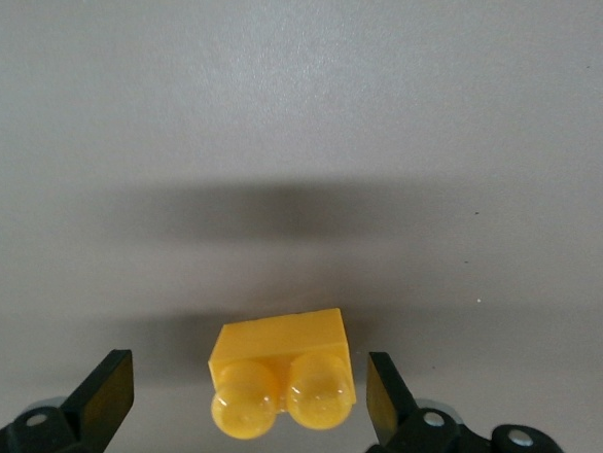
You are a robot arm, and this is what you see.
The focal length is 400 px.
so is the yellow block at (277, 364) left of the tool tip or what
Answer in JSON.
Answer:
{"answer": false}
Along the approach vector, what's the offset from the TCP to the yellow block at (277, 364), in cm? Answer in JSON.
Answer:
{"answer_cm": 1.1}
